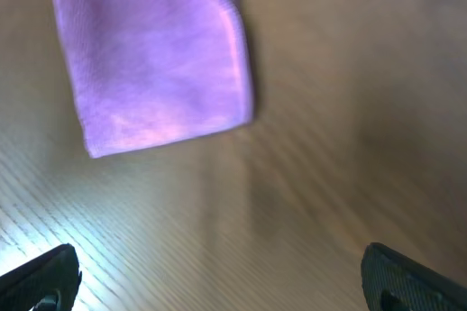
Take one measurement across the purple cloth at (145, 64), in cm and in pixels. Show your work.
True size: about 14.1 cm
Edge pixels: (71, 79), (245, 46)
Size in pixels = sqrt((245 - 71)^2 + (79 - 46)^2) = 177 px
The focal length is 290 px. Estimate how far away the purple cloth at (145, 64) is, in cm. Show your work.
Depth = focal length * true size / size in pixels = 290 * 14.1 / 177 = 23.1 cm
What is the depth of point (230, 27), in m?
0.225
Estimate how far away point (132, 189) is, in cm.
24.9
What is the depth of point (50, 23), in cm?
25.5
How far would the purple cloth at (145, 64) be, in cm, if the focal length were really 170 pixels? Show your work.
Depth = focal length * true size / size in pixels = 170 * 14.1 / 177 = 13.5 cm
